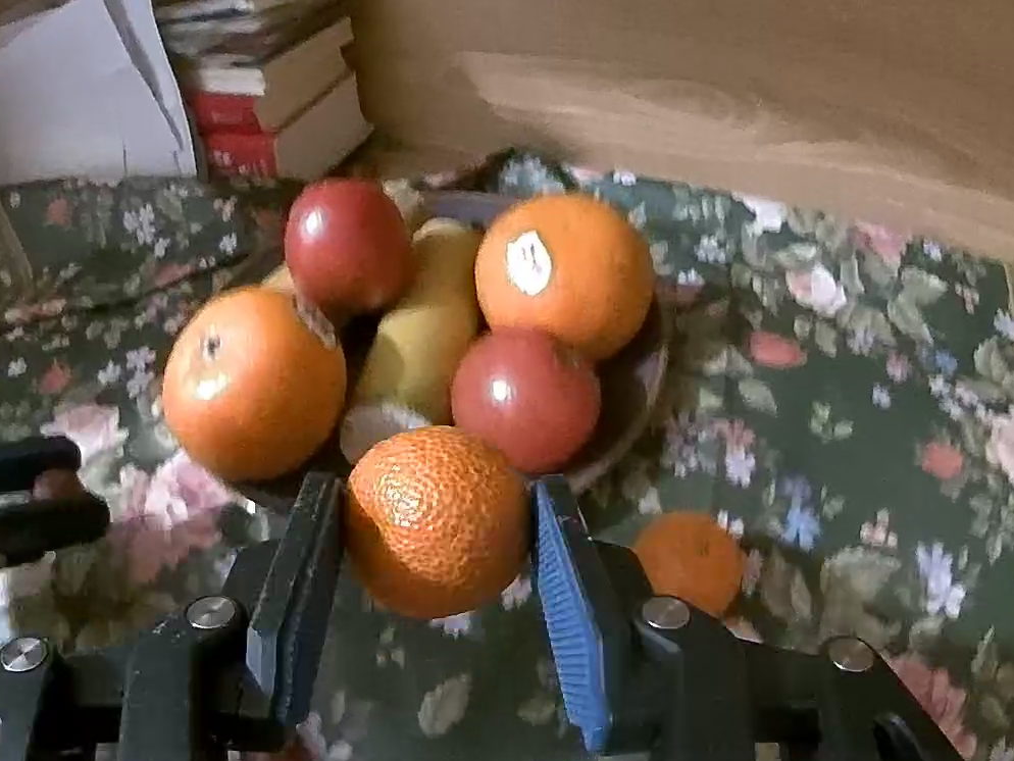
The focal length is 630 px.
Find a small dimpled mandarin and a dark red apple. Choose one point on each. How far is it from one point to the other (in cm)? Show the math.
Small dimpled mandarin: pixel (435, 505), depth ≈ 10.6 cm
Dark red apple: pixel (525, 390), depth ≈ 18.3 cm
Gap in the image plane ≈ 3.0 cm
Depth gap = 18.3 - 10.6 = 7.7 cm
Straight-line distance = √(gap in the image plane² + depth gap²) = √(3.0² + 7.7²) = 8.3 cm
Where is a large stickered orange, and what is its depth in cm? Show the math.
Pixel: (564, 266)
Edges: (482, 242), (650, 298)
Apparent size = √((650 - 482)² + (298 - 242)²) = 177 px
Physical size ≈ 6.4 cm
Depth = focal length × physical size / apparent size = 630 × 6.4 / 177 = 22.8 cm
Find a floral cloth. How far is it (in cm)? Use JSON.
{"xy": [888, 413], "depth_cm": 20.4}
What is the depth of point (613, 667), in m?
0.066
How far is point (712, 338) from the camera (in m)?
0.247
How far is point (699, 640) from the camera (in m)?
0.067
